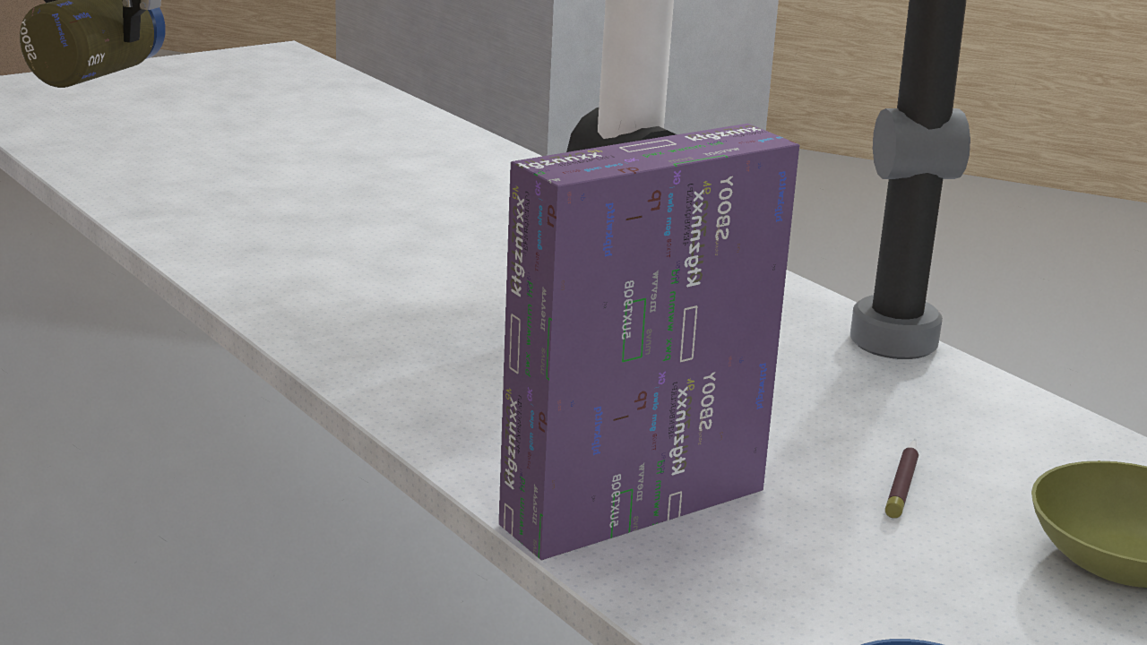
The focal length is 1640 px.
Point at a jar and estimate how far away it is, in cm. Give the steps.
Location: (85, 40)
Endpoints: (20, 43), (162, 43)
Apparent size = 162 - 20 = 142 px
True size ≈ 11.0 cm
Depth = focal length · true size / apparent size = 1640 · 11.0 / 142 = 127.0 cm
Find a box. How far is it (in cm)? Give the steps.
Location: (641, 331)
Endpoints: (642, 527), (655, 138)
Apparent size = √((655 - 642)² + (527 - 138)²) = 389 px
True size ≈ 29.2 cm
Depth = focal length · true size / apparent size = 1640 · 29.2 / 389 = 123.1 cm
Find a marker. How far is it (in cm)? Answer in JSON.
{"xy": [902, 481], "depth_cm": 129.4}
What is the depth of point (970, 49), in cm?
404.6
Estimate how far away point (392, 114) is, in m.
2.202
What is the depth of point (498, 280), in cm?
167.6
